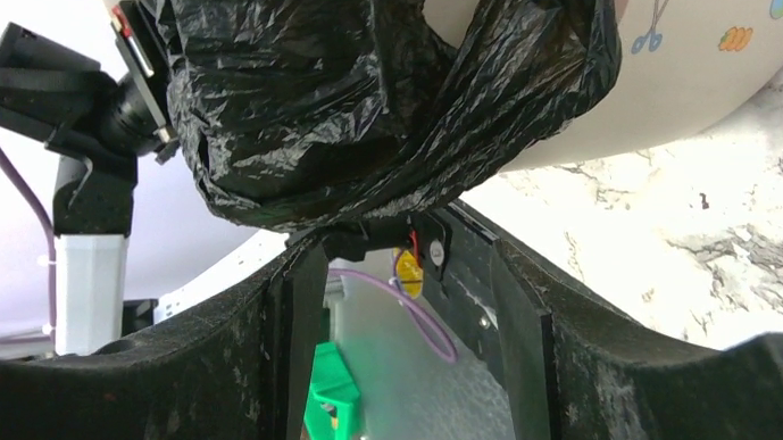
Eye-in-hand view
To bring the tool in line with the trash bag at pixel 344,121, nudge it left.
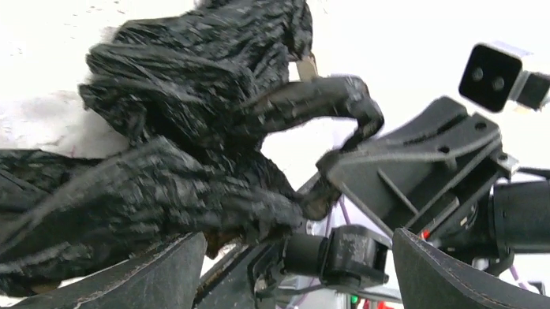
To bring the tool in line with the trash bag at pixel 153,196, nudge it left.
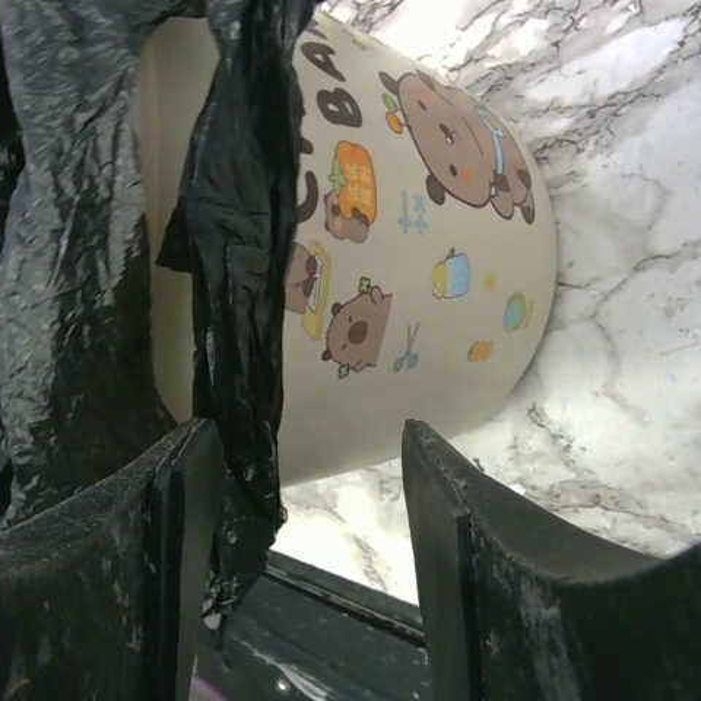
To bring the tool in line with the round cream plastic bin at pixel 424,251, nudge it right.
